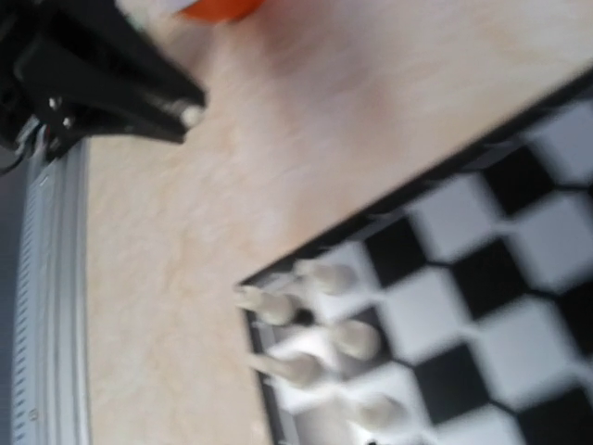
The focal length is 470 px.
* **distance from the white pawn at (355, 337) to the board at (470, 261) (inches):** 2
* **camera-to-board at (470, 261) distance (inches):** 8
* **estimated depth of the white pawn at (355, 337) (inches):** 8
